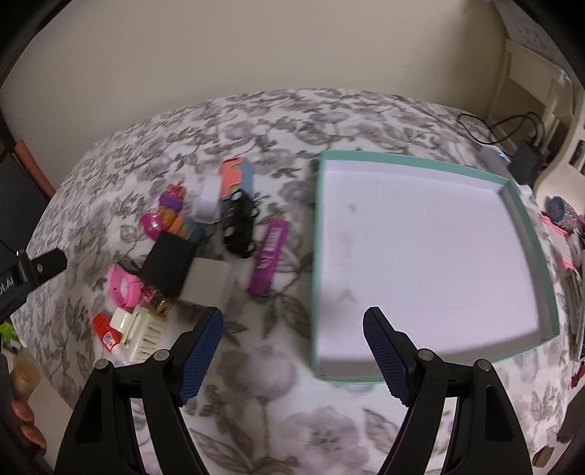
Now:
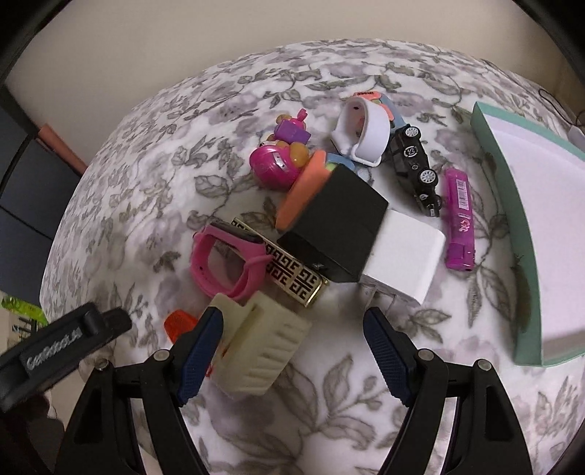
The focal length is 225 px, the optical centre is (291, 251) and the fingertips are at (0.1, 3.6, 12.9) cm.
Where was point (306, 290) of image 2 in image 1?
[157, 303]
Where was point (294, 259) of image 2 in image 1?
[152, 285]
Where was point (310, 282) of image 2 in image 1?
[159, 299]
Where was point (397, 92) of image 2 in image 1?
[270, 150]
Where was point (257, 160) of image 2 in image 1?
[143, 223]
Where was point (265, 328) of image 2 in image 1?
[143, 325]
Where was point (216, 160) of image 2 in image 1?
[134, 214]
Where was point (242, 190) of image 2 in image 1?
[143, 239]
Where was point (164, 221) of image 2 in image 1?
[100, 256]
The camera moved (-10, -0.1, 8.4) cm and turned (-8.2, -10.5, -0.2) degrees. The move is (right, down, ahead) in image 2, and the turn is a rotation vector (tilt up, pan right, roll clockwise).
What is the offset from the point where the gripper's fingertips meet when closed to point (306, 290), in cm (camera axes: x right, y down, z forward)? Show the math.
Match in image 1: (157, 303)
Lens distortion: too large to triangulate
Depth by eye ≈ 12.4 cm
Right of the camera = (x - centre x) · depth / focal length = (306 - 291) · 12.4 / 225 = 0.8 cm
Down from the camera = (y - centre y) · depth / focal length = (290 - 251) · 12.4 / 225 = 2.1 cm
Offset = (right, down, depth) - fingertips = (0.8, 2.1, 12.4) - (0.1, 3.6, 12.9) = (0.7, -1.5, -0.5) cm
Between the fingers? maybe
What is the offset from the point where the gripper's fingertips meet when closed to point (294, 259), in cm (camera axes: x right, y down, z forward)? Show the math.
Match in image 1: (152, 285)
Lens distortion: too large to triangulate
Depth by eye ≈ 13.1 cm
Right of the camera = (x - centre x) · depth / focal length = (294 - 291) · 13.1 / 225 = 0.2 cm
Down from the camera = (y - centre y) · depth / focal length = (259 - 251) · 13.1 / 225 = 0.5 cm
Offset = (right, down, depth) - fingertips = (0.2, 0.5, 13.1) - (0.1, 3.6, 12.9) = (0.1, -3.1, 0.2) cm
Between the fingers? no
